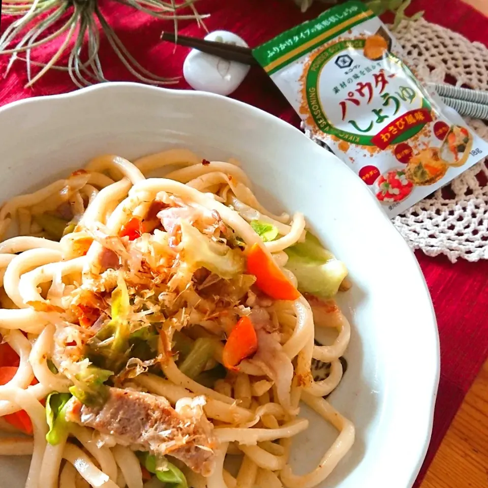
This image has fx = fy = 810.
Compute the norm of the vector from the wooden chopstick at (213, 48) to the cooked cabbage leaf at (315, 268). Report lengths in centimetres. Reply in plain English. The distance from the wooden chopstick at (213, 48) to the cooked cabbage leaf at (315, 268) is 14.6 cm.
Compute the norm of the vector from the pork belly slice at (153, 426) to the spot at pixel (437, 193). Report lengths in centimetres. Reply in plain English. The distance from the pork belly slice at (153, 426) to the spot at pixel (437, 193) is 21.9 cm.
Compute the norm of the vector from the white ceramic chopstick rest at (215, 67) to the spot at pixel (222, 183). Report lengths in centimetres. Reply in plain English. The distance from the white ceramic chopstick rest at (215, 67) to the spot at pixel (222, 183) is 8.3 cm.
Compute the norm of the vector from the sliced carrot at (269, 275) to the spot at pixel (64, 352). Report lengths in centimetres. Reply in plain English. The distance from the sliced carrot at (269, 275) to the spot at pixel (64, 352) is 10.0 cm.
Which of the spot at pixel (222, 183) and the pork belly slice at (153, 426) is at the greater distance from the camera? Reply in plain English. Of the spot at pixel (222, 183) and the pork belly slice at (153, 426), the one farther from the camera is the spot at pixel (222, 183).
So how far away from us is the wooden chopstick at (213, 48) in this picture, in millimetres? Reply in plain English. Along the camera's viewing axis, the wooden chopstick at (213, 48) is 467 mm out.
